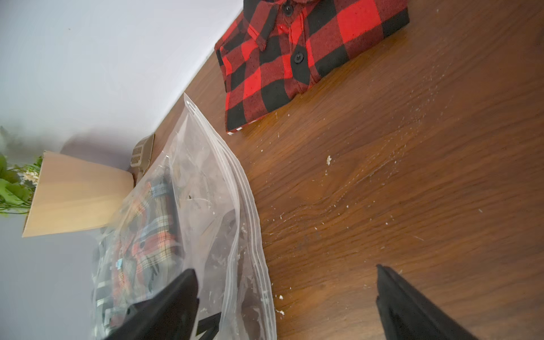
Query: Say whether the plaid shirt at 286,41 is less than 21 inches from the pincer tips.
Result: Yes.
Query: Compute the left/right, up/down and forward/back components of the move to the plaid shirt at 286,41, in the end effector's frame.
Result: Right 0.6 inches, then up 4.8 inches, then forward 10.8 inches.
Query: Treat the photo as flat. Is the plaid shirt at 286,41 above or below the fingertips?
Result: Above.
